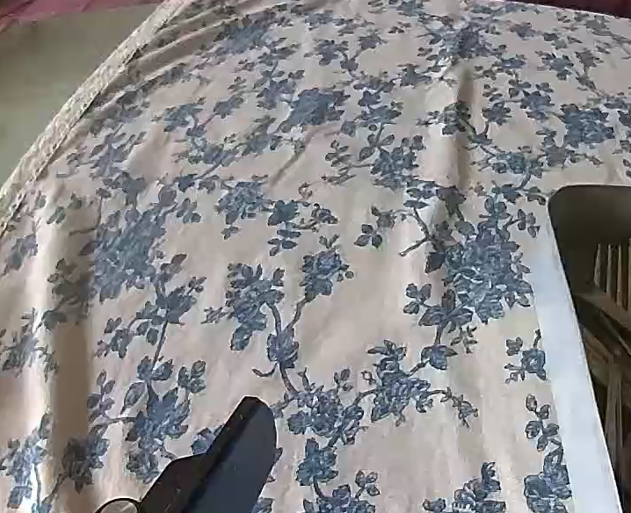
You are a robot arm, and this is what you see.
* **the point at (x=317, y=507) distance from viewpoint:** 23 centimeters
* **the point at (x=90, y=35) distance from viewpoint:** 61 centimeters
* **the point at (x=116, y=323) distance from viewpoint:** 31 centimeters
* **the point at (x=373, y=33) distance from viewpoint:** 53 centimeters
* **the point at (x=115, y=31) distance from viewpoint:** 61 centimeters
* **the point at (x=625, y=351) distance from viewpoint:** 24 centimeters
